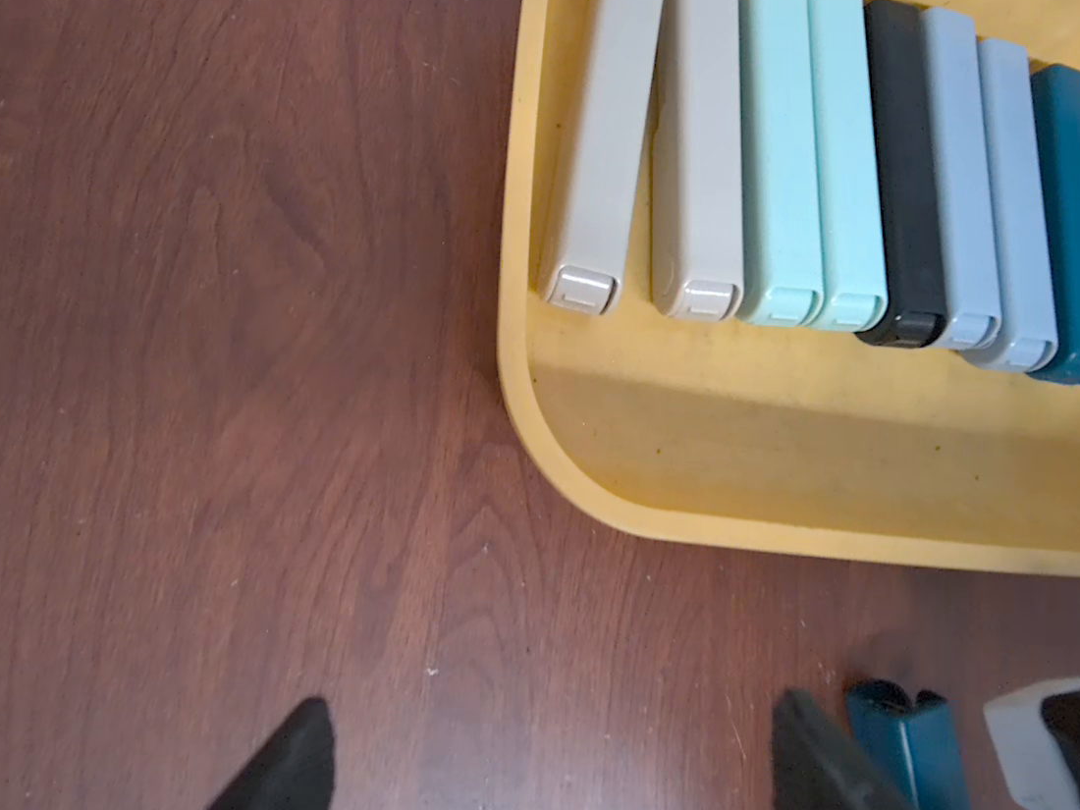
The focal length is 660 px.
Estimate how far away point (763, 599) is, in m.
0.263
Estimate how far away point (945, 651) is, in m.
0.281
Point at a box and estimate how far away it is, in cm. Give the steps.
Position in the image: (1069, 223)
Endpoints: (1072, 68), (1075, 384)
Apparent span = sqrt((1075 - 1072)**2 + (384 - 68)**2) = 316 px
True span ~ 14.0 cm
Depth = focal length * true span / apparent span = 660 * 14.0 / 316 = 29.2 cm
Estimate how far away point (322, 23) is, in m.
0.258
